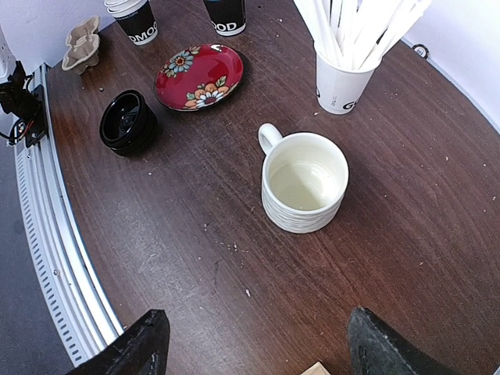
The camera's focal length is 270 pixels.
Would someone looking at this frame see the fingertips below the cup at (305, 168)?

Yes.

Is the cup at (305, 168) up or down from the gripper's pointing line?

Down.

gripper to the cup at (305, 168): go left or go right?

Right.

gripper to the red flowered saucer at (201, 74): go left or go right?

Left.

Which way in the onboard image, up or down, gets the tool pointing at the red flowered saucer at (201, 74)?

Up.

